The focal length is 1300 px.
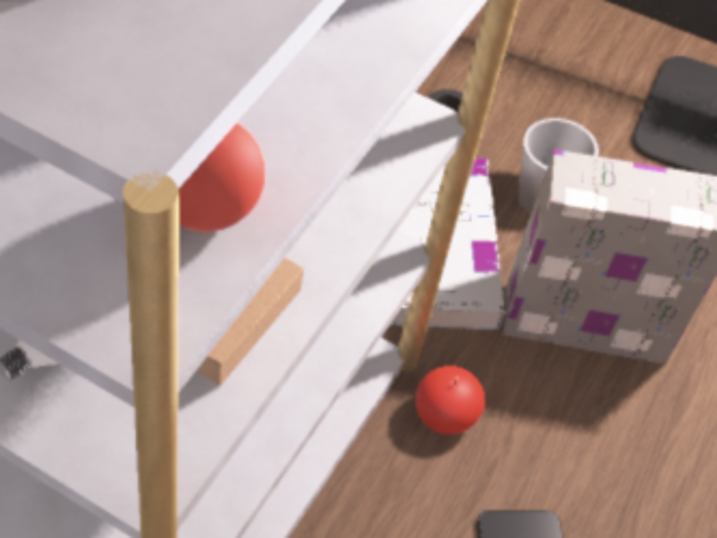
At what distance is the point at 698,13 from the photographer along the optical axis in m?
1.403

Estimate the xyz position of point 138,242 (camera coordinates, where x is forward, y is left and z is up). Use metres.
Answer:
(0.515, 0.088, 0.011)

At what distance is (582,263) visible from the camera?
120.2 cm

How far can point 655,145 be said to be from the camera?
146.8cm

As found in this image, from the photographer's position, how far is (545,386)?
1276mm

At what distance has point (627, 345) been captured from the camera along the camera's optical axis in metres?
1.291

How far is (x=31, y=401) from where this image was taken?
2.665 feet

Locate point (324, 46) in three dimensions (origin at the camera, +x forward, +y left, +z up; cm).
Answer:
(79.7, 2.1, 13.6)

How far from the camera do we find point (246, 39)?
1.841ft

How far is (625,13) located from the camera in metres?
1.607

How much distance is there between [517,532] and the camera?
1.171m
